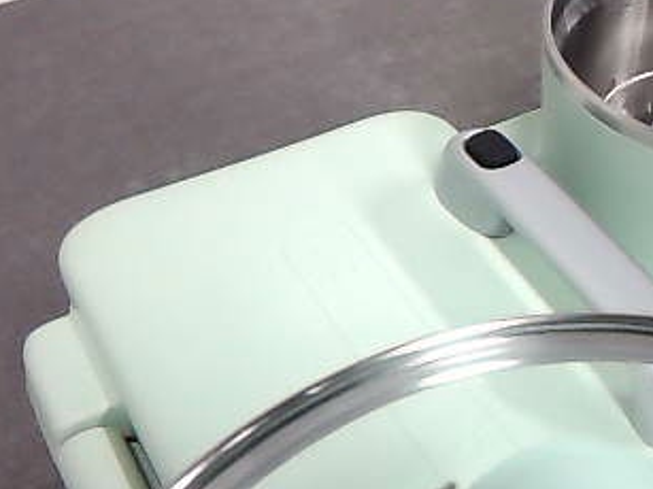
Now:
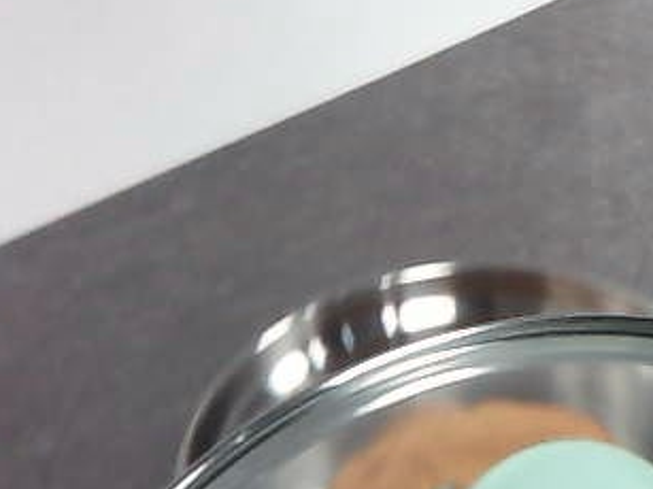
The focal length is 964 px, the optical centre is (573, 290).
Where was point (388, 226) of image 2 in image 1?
out of view
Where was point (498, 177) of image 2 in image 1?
out of view
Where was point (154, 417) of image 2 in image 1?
[464, 56]
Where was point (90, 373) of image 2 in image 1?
[419, 18]
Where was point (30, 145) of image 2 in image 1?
out of view
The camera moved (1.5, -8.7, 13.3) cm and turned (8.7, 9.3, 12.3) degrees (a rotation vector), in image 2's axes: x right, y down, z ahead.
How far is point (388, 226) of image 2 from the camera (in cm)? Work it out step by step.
Same point in image 1: out of view, so can't triangulate
Depth by eye: about 58.8 cm
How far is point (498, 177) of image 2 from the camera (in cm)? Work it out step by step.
Same point in image 1: out of view, so can't triangulate
Depth by eye: about 63.6 cm
